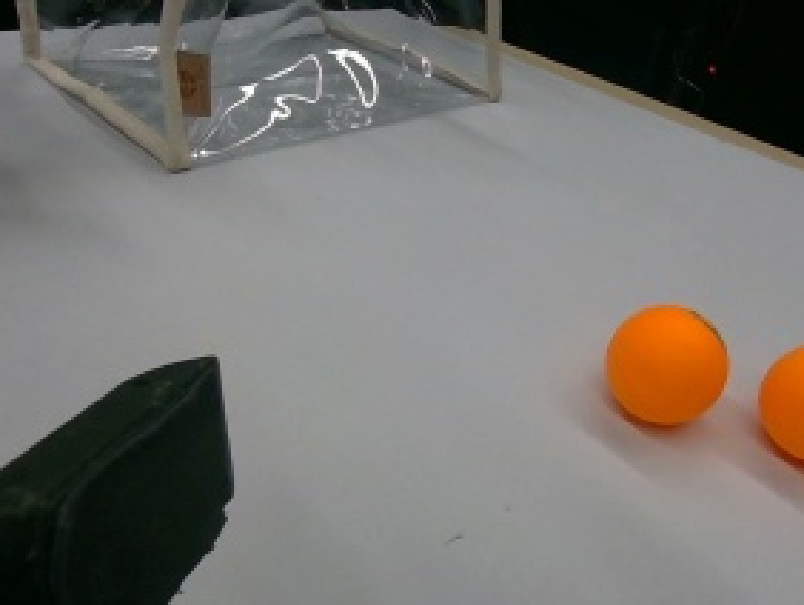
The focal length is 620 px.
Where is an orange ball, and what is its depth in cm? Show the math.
Position in the image: (665, 352)
Edges: (623, 407), (708, 322)
Span in pixels = √((708 − 623)² + (407 − 322)²) = 120 px
Actual span ≈ 3.9 cm
Distance = focal length × actual span ÷ span in pixels = 620 × 3.9 ÷ 120 = 20.1 cm
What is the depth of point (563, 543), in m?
0.176
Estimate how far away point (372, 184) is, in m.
0.337
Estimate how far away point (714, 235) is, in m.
0.335
